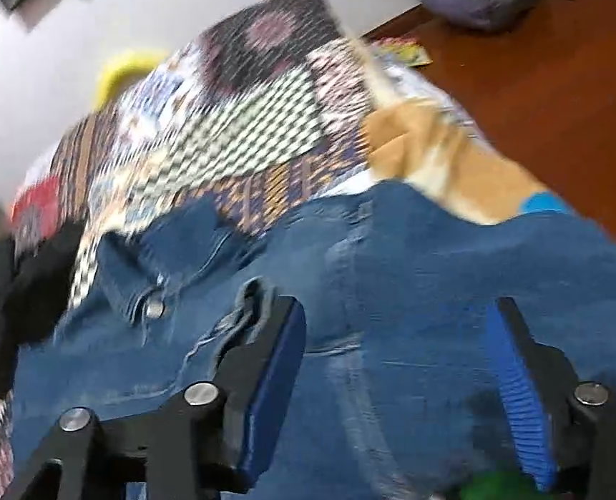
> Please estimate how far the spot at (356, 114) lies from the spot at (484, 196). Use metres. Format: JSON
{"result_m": 0.251}
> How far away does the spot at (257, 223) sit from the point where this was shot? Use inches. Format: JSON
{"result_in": 18.8}
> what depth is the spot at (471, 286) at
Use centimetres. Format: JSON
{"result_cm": 24.6}
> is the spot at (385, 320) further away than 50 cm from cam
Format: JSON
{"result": false}
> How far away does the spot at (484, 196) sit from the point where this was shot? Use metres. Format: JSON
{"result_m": 0.322}
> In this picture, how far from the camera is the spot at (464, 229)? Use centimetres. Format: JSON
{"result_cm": 28.2}
